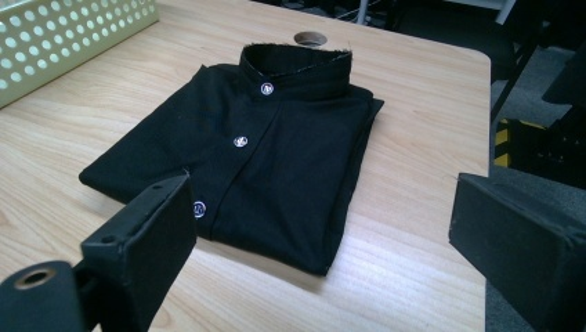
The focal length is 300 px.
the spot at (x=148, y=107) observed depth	33cm
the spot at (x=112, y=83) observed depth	35cm
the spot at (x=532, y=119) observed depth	141cm
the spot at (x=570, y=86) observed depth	101cm
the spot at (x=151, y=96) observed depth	34cm
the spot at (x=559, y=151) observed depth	116cm
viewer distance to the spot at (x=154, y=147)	25cm
